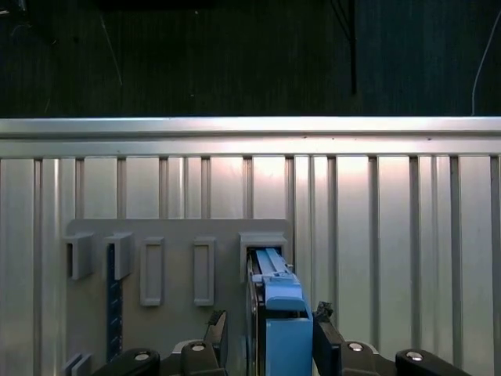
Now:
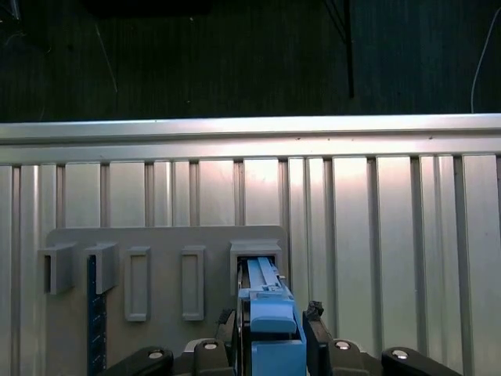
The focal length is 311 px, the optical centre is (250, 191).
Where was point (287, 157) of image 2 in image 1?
[293, 155]
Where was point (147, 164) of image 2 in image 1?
[161, 159]
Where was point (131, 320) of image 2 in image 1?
[146, 305]
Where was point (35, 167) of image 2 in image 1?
[56, 160]
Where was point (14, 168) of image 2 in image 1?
[35, 161]
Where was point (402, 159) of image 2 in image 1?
[402, 158]
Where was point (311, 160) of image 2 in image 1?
[316, 158]
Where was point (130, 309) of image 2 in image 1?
[145, 294]
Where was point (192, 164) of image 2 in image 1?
[203, 159]
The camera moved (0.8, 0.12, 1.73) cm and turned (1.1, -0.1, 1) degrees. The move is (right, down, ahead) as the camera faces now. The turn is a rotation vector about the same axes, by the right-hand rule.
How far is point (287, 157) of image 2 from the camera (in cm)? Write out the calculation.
In image 1: (293, 155)
Lens distortion: small
Without the rotation = (293, 155) rotated by (-1.1, 0.1, -1) degrees = (293, 160)
Shift in x = 293 - 287 = 6 px, too small to triangulate
Depth by eye ~ 27.7 cm
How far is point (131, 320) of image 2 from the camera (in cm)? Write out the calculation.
In image 1: (146, 305)
Lens distortion: small
Without the rotation = (146, 305) rotated by (-1.1, 0.1, -1) degrees = (148, 314)
Shift in x = 148 - 131 = 17 px
Pixels from centre = 148 - 250 = -102 px
Depth = (focal length * move right - pixels from centre * move ahead) / shift = (311 * 0.8 - (-102) * 1.73) / 17 = (248.8 - (-176.46)) / 17 = 425.26 / 17 = 25.0 cm
